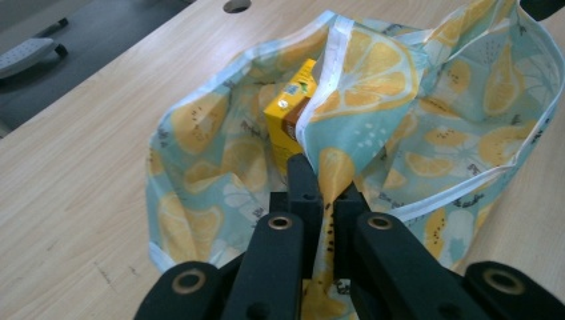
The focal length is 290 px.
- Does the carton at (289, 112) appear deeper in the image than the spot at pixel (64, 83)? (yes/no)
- no
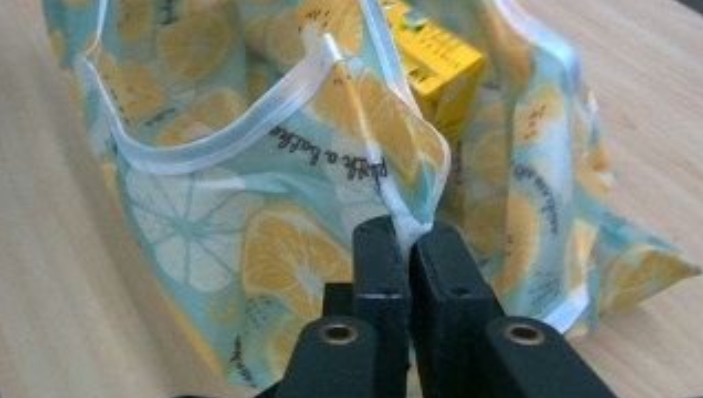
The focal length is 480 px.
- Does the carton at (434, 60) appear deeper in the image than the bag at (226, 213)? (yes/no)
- yes
